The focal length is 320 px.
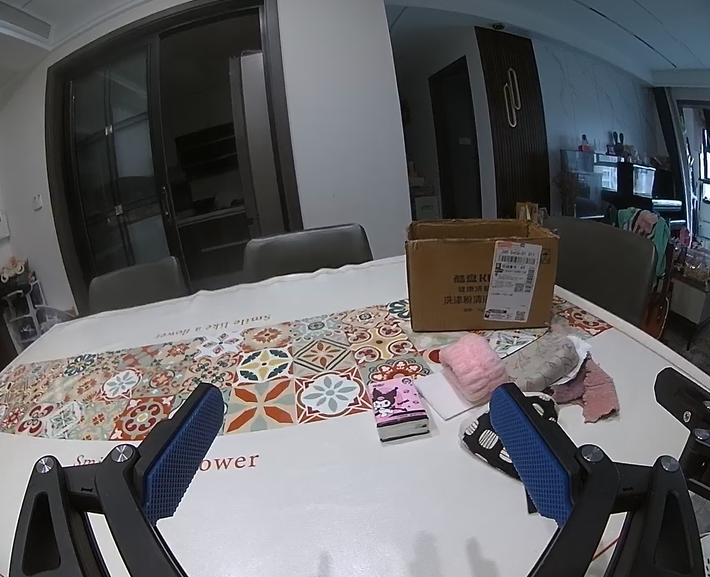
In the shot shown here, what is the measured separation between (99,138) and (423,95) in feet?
11.27

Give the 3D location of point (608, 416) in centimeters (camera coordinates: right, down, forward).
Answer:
(28.0, 14.0, 25.4)

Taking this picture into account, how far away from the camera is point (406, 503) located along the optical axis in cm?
22.6

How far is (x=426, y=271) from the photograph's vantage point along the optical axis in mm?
453

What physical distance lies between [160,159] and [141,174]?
165 millimetres

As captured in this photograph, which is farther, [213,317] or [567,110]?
[567,110]

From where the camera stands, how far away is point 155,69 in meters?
1.25

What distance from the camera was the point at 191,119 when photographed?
289.8cm

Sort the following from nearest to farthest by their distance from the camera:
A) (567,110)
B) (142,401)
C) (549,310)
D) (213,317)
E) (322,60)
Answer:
1. (142,401)
2. (549,310)
3. (213,317)
4. (322,60)
5. (567,110)

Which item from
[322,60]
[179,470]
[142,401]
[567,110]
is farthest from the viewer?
[567,110]

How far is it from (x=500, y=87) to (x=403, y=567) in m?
3.08

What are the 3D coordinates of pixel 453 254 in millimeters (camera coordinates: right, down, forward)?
(136, -48, 435)

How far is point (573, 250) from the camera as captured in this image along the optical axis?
24.38 inches

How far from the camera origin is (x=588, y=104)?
236.4 cm

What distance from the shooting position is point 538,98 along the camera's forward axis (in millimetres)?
2274

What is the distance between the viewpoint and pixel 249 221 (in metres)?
1.84

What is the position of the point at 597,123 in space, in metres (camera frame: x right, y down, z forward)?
(2.623, -1.813, 2.435)

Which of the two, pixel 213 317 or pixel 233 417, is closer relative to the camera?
pixel 233 417

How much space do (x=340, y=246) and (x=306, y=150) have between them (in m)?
0.84

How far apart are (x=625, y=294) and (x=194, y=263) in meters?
3.71

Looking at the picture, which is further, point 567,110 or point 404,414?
point 567,110

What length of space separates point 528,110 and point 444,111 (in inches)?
42.36

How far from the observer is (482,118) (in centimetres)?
243.0
